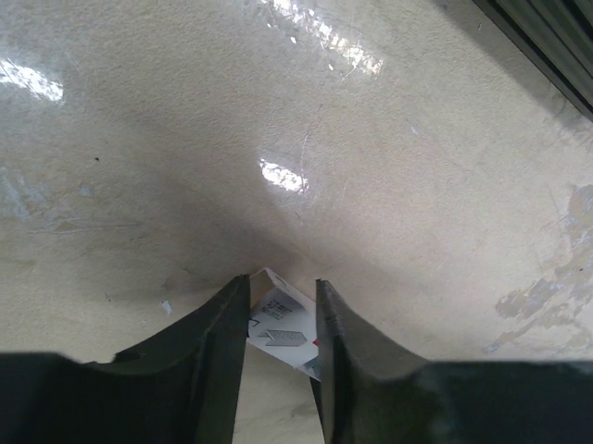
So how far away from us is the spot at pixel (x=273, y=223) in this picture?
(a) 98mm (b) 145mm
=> (b) 145mm
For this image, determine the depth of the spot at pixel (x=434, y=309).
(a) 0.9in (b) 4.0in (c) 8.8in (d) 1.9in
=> (c) 8.8in
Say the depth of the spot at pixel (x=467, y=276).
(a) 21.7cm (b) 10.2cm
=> (a) 21.7cm
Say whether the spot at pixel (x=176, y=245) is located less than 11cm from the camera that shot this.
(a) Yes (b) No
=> (b) No
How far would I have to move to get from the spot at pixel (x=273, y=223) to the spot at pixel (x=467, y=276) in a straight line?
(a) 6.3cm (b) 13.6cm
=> (b) 13.6cm
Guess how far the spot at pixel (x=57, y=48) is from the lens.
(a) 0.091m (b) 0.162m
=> (a) 0.091m
